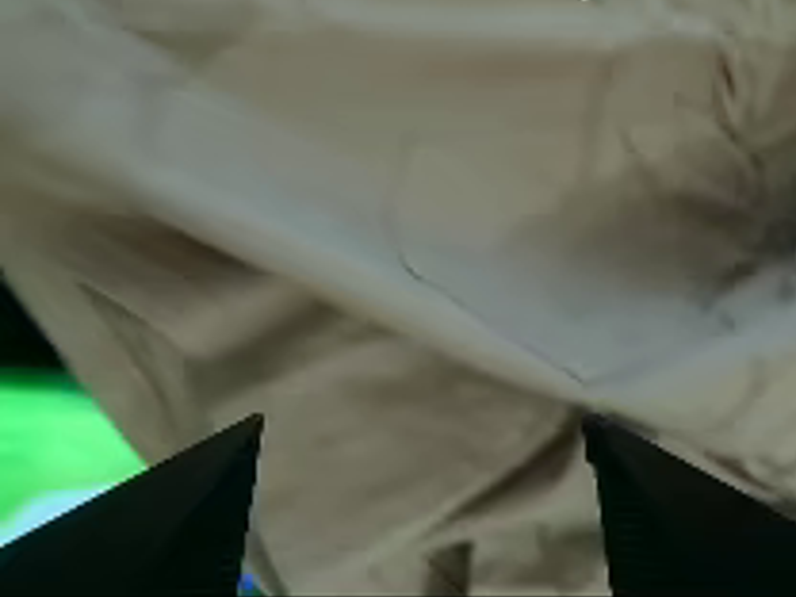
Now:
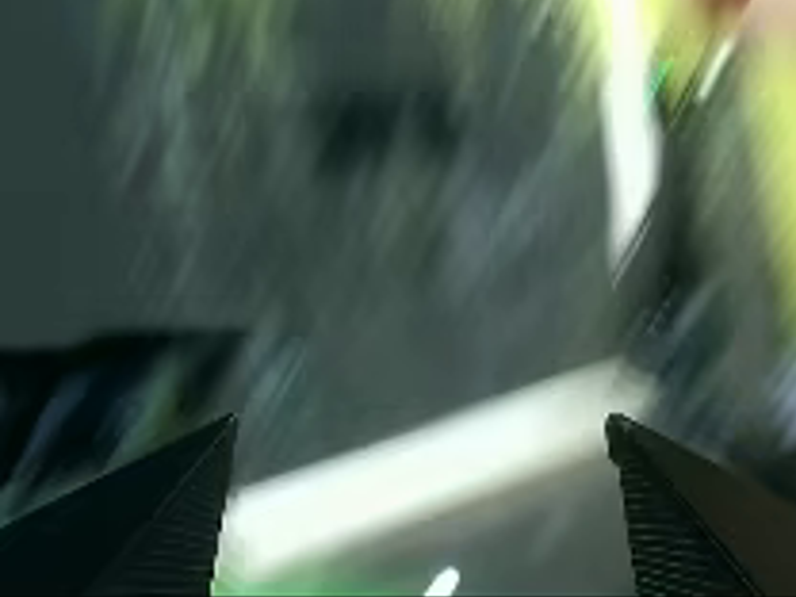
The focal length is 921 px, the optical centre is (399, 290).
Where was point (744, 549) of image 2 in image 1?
on the gripper
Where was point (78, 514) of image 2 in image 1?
on the gripper
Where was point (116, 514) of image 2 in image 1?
on the gripper
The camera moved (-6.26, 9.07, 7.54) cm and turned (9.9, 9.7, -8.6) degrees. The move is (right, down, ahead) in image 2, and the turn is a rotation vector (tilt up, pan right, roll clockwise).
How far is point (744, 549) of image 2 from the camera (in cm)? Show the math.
In image 1: it moves with the camera, so can't triangulate
Depth by eye: about 8.2 cm
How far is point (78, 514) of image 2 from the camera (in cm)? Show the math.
In image 1: it moves with the camera, so can't triangulate
Depth by eye: about 8.7 cm
